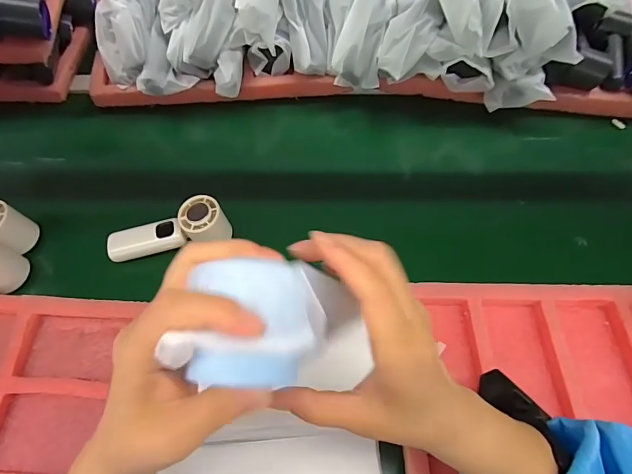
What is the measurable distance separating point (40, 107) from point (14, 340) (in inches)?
18.43

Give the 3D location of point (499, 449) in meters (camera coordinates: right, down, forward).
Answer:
(0.120, 0.141, 0.253)

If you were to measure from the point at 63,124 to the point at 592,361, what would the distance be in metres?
0.896

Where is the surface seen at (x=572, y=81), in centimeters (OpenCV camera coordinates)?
(38.8, -23.4, 64.2)

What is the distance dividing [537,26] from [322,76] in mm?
307

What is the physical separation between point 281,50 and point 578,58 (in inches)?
17.43

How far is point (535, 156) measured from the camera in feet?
2.319

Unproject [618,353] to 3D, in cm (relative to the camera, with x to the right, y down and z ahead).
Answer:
(32.9, 13.0, 43.8)

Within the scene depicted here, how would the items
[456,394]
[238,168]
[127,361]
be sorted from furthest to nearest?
[238,168] > [456,394] > [127,361]

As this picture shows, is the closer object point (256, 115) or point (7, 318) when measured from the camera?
point (7, 318)

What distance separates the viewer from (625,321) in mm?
447

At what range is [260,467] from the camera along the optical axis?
396 millimetres

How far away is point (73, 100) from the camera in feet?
2.231

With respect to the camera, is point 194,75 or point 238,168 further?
point 238,168

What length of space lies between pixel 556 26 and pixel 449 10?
0.473ft

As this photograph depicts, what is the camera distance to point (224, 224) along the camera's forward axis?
19.86 inches

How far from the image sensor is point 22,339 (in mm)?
410

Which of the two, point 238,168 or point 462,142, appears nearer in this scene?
point 462,142

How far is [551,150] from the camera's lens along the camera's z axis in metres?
0.701

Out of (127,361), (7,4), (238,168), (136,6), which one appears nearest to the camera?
(127,361)

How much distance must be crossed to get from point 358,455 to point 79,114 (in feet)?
2.385

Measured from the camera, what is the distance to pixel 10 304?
1.386 feet

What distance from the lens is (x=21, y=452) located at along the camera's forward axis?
366mm
